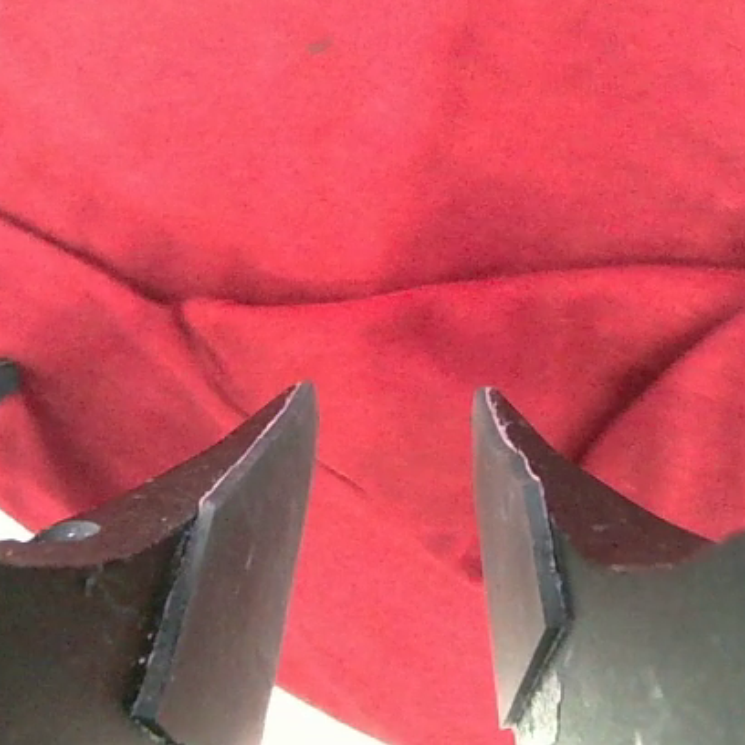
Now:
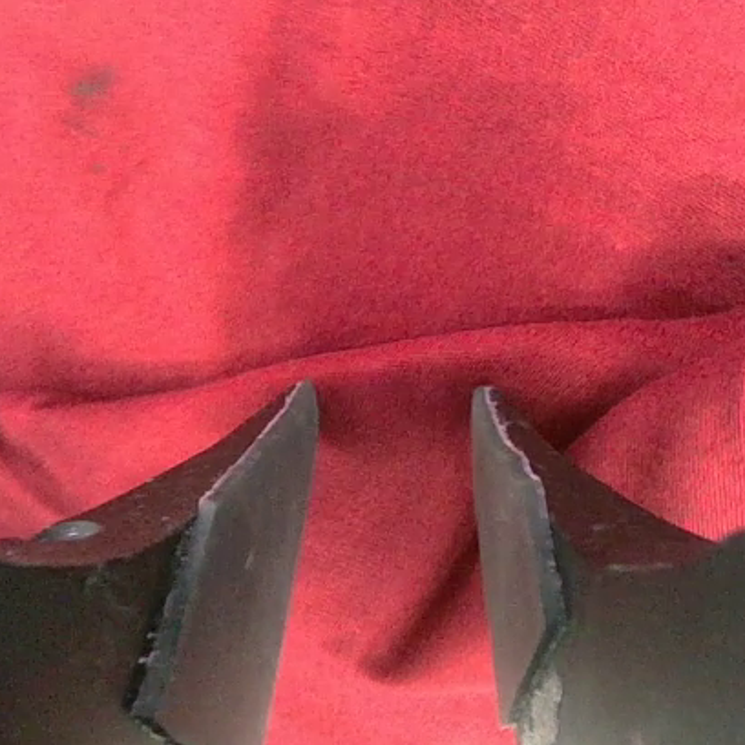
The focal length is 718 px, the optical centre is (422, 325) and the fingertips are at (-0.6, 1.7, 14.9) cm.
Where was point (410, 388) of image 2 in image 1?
[528, 317]
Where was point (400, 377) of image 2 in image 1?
[520, 307]
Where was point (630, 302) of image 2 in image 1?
[734, 252]
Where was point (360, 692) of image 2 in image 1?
[457, 591]
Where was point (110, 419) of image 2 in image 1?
[281, 322]
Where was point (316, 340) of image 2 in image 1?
[460, 268]
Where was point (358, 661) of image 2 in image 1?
[459, 560]
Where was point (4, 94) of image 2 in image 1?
[252, 50]
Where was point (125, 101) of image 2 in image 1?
[341, 58]
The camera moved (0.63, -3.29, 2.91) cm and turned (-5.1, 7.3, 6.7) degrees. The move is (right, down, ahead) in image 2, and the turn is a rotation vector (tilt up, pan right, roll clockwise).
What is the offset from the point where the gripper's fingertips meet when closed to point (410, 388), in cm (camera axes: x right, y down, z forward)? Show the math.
Match in image 1: (528, 317)
Lens distortion: small
With the camera's turn undone = (528, 317) rotated by (5.1, -7.3, -6.7) degrees = (431, 246)
Parallax in y = 246 - 388 = -142 px
Pixels from centre = 246 - 325 = -79 px
Depth = (focal length · move down - pixels from centre · move ahead) / parallax = (718 · (-3.29) - (-79) · 2.91) / (-142) = (-2362.22 - (-229.89)) / (-142) = -2132.33 / (-142) = 15.0 cm
Right of the camera = (x - centre x) · depth / focal length = (410 - 422) · 15.0 / 718 = -0.3 cm
Down from the camera = (y - centre y) · depth / focal length = (388 - 325) · 15.0 / 718 = 1.3 cm
Offset = (right, down, depth) - fingertips = (-0.3, 1.3, 15.0) - (-0.6, 1.7, 14.9) = (0.3, -0.4, 0.1) cm
Would closing now pinch that exact spot? yes
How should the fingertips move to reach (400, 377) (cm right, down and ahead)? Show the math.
Match in image 1: (520, 307)
Lens distortion: small
With the camera's turn undone = (520, 307) rotated by (5.1, -7.3, -6.7) degrees = (422, 237)
Parallax in y = 237 - 377 = -140 px
Pixels from centre = 237 - 325 = -88 px
Depth = (focal length · move down - pixels from centre · move ahead) / parallax = (718 · (-3.29) - (-88) · 2.91) / (-140) = (-2362.22 - (-256.08)) / (-140) = -2106.14 / (-140) = 15.0 cm
Right of the camera = (x - centre x) · depth / focal length = (400 - 422) · 15.0 / 718 = -0.5 cm
Down from the camera = (y - centre y) · depth / focal length = (377 - 325) · 15.0 / 718 = 1.1 cm
Offset = (right, down, depth) - fingertips = (-0.5, 1.1, 15.0) - (-0.6, 1.7, 14.9) = (0.1, -0.6, 0.1) cm
Would closing now pinch that exact spot? yes
